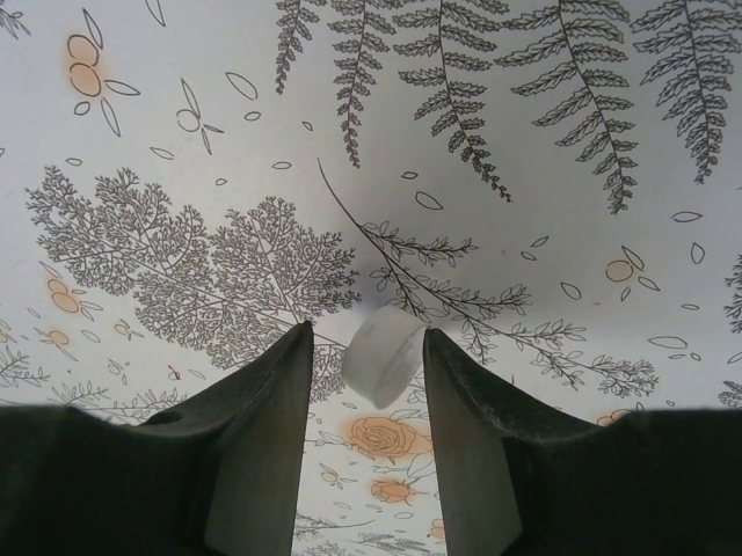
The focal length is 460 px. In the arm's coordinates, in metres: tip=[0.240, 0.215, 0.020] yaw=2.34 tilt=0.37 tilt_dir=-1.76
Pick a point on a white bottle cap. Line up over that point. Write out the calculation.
White bottle cap: pixel (383, 359)
Where the gripper would land: (367, 334)
Error right in the image ≈ 0.007 m
Error up in the image ≈ 0.000 m
Image right, in the arm's axes = (cos(yaw), sin(yaw)) = (cos(2.34), sin(2.34)) = (-0.696, 0.718)
Image up, in the arm's axes = (-sin(yaw), cos(yaw)) = (-0.718, -0.696)
Move = error right × image right + error up × image up = 0.007 × (-0.696, 0.718) + 0.000 × (-0.718, -0.696) = (-0.005, 0.005) m
Target = tip + move = (0.240, 0.215) + (-0.005, 0.005) = (0.235, 0.220) m
Length of the move = √((-0.005)² + 0.005²) = 0.007 m
Lined up before the move (within 0.02 m)? 0.007 < 0.02, so yes
